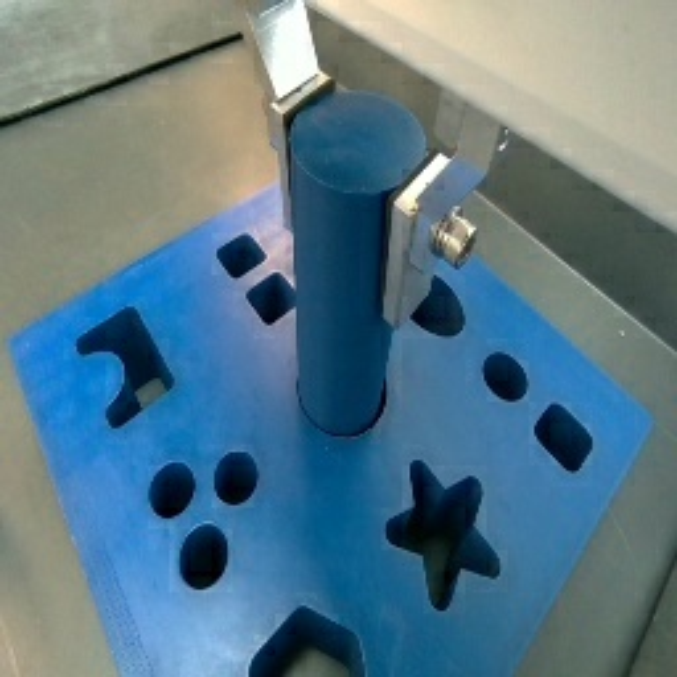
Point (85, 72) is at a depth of 409 millimetres.
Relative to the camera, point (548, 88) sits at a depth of 72 millimetres.
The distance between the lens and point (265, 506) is 168 millimetres.
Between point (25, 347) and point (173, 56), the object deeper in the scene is point (173, 56).
